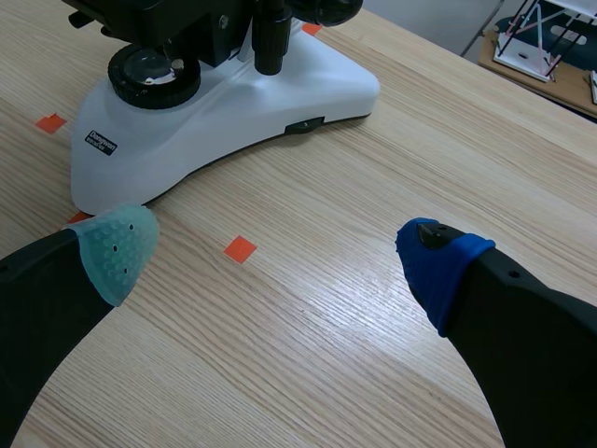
Work out how much farther the spot at pixel 412,382 lies from the camera than the spot at pixel 552,377 does. Give it in centimeters.

20.2 centimeters

Checking: how far is the spot at pixel 120,232 from the spot at pixel 301,191, in centimeters?

23.8 centimeters

How far do you reckon the spot at pixel 552,377 is from the spot at pixel 534,211, in centimeters?

35.3 centimeters

Estimate the extra distance from the camera to the spot at pixel 301,191 compared with the spot at pixel 9,297. Give it in centimeters.

26.1 centimeters

